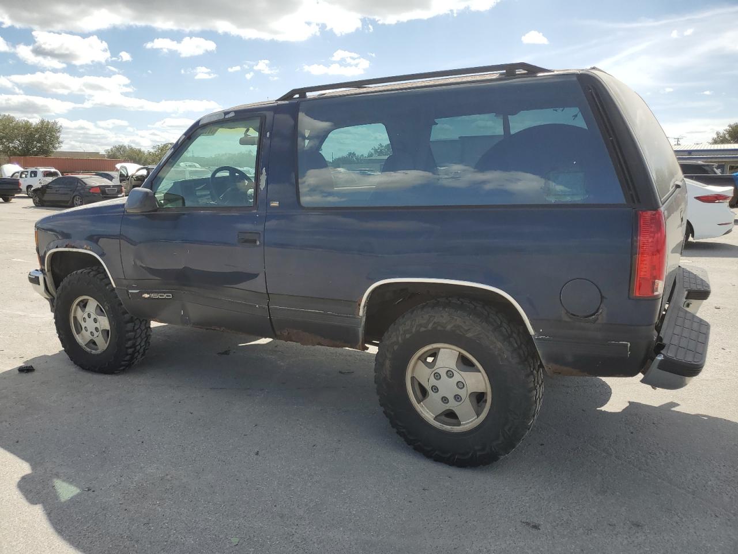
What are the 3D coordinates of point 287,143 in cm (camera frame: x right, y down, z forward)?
(-51, -84, 377)

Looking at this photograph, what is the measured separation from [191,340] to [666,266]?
171 inches

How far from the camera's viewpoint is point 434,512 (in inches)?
114

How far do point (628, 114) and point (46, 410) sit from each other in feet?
13.4

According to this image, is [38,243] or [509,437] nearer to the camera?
[509,437]

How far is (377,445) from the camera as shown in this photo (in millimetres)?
3590

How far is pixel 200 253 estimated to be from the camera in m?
4.02

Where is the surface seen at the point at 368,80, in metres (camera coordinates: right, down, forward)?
(-0.01, -1.21, 3.67)

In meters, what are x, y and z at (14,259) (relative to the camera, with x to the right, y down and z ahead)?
(-6.16, -0.31, 10.32)

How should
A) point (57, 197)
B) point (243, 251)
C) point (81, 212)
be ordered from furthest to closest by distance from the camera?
point (57, 197) > point (81, 212) > point (243, 251)

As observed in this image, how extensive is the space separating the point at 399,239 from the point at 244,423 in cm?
165

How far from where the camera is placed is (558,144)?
297 cm

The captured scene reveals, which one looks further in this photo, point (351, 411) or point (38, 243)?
point (38, 243)

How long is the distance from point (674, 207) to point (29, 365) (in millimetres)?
4976

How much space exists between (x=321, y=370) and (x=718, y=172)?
19698 mm

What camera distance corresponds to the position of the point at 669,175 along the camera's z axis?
3.54 m

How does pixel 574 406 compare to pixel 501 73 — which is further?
pixel 574 406

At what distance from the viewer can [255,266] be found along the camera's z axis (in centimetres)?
380

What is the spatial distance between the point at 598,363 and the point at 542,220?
2.49 feet

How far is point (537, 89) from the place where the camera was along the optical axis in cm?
305

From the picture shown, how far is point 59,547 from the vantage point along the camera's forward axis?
2.62 meters

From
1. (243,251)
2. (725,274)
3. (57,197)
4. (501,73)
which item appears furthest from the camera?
(57,197)

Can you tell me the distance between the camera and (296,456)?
3438mm
